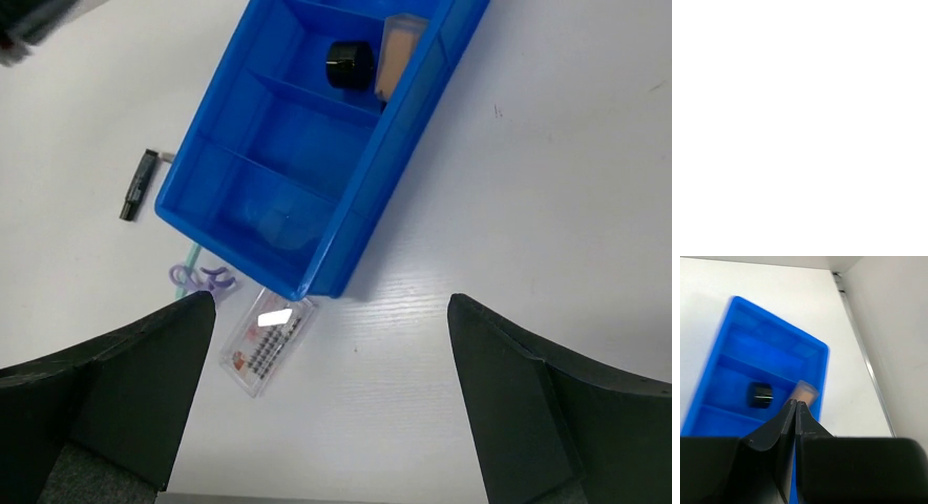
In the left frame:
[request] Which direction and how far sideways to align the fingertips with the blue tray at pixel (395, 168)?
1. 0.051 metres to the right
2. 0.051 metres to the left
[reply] 1. 0.051 metres to the right
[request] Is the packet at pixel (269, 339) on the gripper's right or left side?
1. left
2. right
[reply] 1. left
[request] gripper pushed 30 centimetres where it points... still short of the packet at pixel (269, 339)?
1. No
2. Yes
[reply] 1. No
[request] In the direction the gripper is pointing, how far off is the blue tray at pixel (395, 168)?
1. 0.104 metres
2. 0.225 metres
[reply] 2. 0.225 metres
